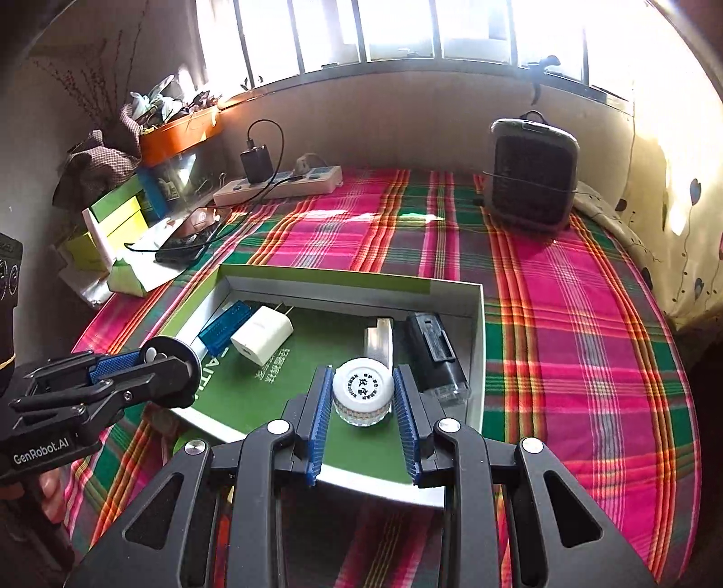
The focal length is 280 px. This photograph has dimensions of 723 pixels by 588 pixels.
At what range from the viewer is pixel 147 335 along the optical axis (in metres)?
0.24

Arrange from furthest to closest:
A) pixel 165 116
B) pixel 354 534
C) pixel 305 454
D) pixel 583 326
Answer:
pixel 165 116, pixel 583 326, pixel 354 534, pixel 305 454

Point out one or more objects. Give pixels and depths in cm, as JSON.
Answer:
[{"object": "small white-capped jar", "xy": [363, 392], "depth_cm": 10.9}, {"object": "box", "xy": [344, 278], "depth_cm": 21.7}]

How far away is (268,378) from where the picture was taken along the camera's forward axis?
19.2 cm

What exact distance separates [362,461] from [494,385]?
3.89 inches

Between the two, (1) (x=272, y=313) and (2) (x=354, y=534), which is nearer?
(2) (x=354, y=534)

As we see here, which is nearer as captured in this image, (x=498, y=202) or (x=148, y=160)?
(x=498, y=202)

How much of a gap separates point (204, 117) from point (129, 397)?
64.9cm

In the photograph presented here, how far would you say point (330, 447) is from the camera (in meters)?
0.15

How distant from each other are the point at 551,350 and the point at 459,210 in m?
0.23

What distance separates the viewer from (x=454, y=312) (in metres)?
0.20

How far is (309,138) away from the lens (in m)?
0.51

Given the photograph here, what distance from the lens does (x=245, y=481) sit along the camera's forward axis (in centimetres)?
5.5

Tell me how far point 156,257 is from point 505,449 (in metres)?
0.42

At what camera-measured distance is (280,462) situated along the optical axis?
6.7 centimetres

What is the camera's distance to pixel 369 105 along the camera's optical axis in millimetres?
429

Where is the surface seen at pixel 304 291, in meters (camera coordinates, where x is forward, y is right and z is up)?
(0.239, -0.048, 0.011)

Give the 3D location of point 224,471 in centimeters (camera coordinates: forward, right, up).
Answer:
(6.0, -3.8, -4.7)
